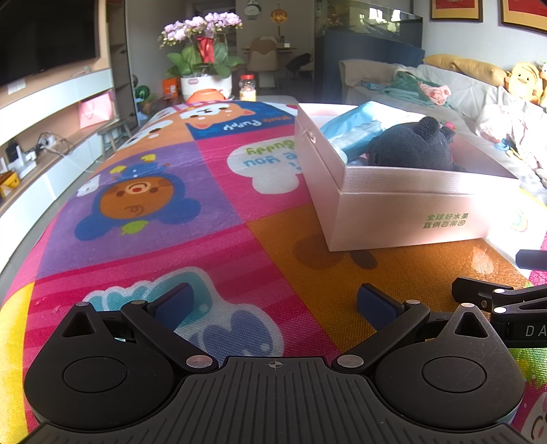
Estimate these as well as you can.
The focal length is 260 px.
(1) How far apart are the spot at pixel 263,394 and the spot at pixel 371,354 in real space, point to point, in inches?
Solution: roughly 1.3 in
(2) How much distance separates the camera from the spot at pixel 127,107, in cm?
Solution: roughly 215.2 cm
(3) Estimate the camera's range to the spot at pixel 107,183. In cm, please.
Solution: roughly 25.4 cm
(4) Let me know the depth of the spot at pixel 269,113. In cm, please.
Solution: roughly 43.5 cm
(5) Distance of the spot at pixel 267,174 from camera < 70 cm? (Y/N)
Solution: Y
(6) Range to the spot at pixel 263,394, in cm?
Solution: roughly 4.9 cm
